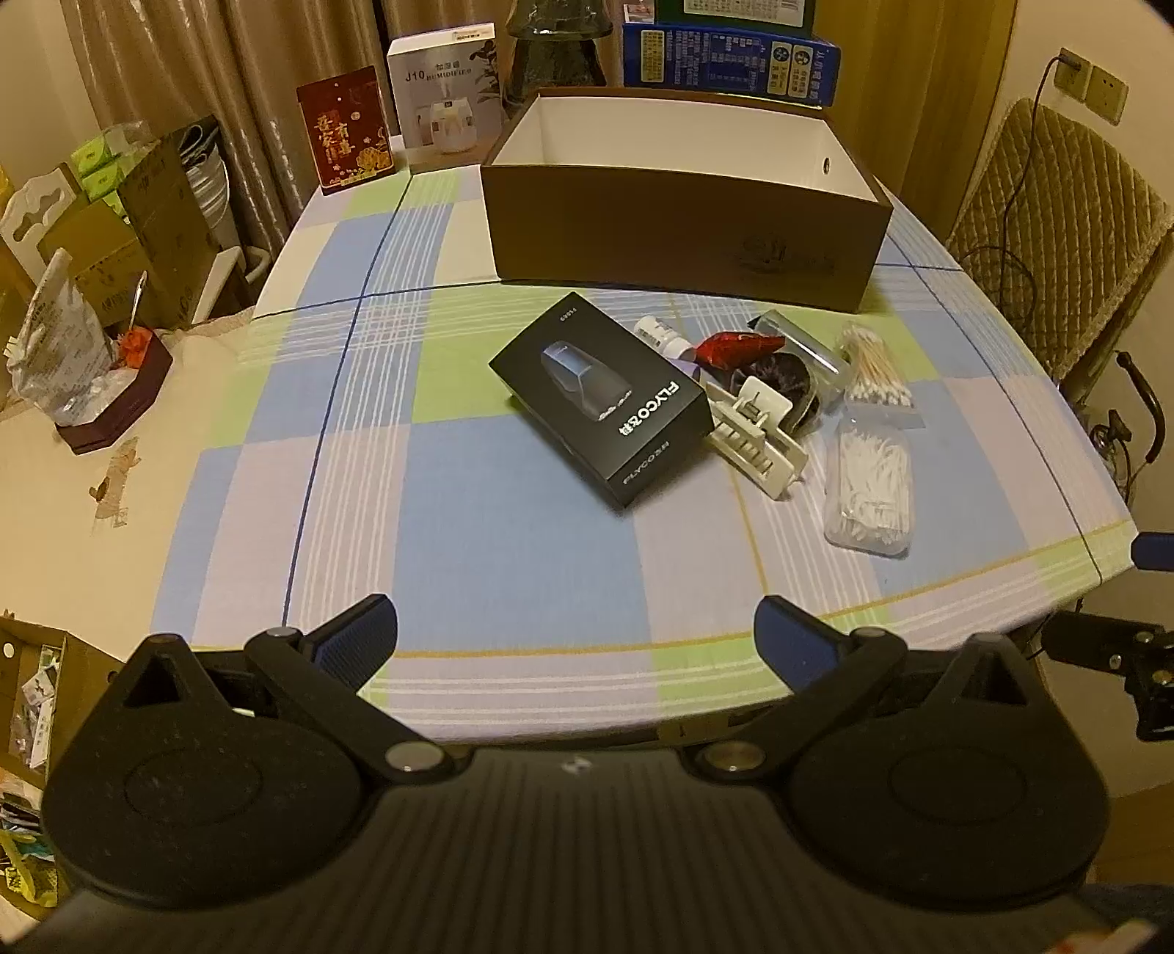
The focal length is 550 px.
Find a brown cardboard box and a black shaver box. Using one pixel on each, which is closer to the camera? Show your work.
Brown cardboard box: pixel (711, 194), depth ~ 38.3 cm
Black shaver box: pixel (625, 412), depth ~ 31.6 cm
Comparison: 31.6 < 38.3
Closer: black shaver box
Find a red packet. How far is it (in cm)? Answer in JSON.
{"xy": [340, 107], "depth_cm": 52.9}
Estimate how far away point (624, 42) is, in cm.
52.2
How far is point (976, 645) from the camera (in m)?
0.076
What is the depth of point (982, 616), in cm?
27.5
